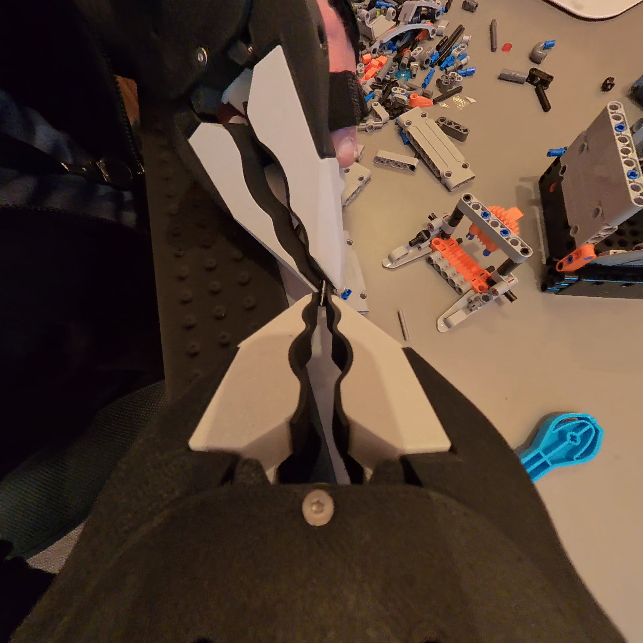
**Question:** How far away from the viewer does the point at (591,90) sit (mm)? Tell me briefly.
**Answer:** The point at (591,90) has a depth from the camera of 248mm.

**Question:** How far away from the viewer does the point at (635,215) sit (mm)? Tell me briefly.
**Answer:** The point at (635,215) has a depth from the camera of 181mm.

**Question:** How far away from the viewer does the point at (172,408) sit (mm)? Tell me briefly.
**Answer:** The point at (172,408) has a depth from the camera of 72mm.

